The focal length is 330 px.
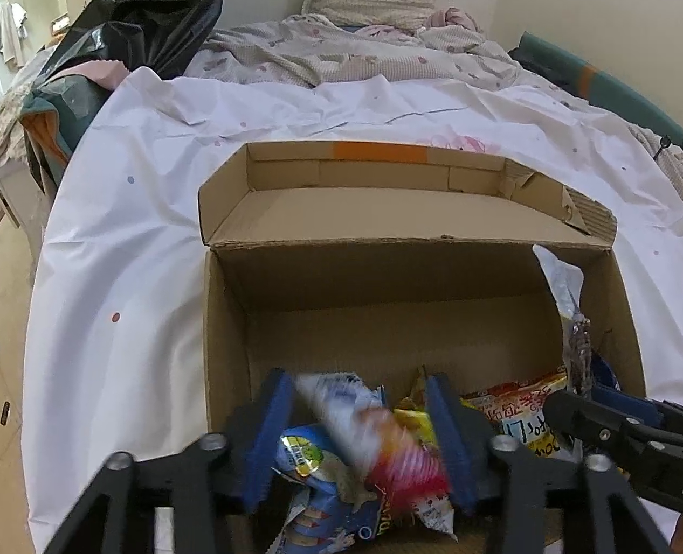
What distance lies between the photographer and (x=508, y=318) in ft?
0.88

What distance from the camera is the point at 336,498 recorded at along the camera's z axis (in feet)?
0.45

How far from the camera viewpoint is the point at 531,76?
0.83m

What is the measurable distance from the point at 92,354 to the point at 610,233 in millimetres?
464

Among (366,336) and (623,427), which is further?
(366,336)

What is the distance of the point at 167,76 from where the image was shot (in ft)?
1.56

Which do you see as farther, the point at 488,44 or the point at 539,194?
the point at 488,44

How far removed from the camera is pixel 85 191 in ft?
0.94

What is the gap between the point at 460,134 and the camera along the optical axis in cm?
48.7

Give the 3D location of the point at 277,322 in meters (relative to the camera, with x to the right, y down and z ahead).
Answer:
(-0.049, 0.034, 0.246)

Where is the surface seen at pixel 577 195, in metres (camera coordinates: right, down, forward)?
(0.210, -0.077, 0.237)

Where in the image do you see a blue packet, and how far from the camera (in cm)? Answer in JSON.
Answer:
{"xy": [323, 504], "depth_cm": 13.5}

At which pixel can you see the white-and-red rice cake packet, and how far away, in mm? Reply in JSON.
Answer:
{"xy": [383, 434], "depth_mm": 156}

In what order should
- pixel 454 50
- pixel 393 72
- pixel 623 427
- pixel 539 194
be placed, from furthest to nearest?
pixel 454 50, pixel 393 72, pixel 539 194, pixel 623 427

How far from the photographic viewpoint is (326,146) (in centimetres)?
30.9

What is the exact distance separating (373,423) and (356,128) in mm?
484

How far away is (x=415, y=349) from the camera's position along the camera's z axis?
9.83 inches

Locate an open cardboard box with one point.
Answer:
(226, 337)

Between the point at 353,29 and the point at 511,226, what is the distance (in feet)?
4.39

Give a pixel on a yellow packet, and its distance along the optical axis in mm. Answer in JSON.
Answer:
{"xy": [415, 423], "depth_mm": 167}

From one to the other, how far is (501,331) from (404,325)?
0.297 ft

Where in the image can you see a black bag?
(151, 9)
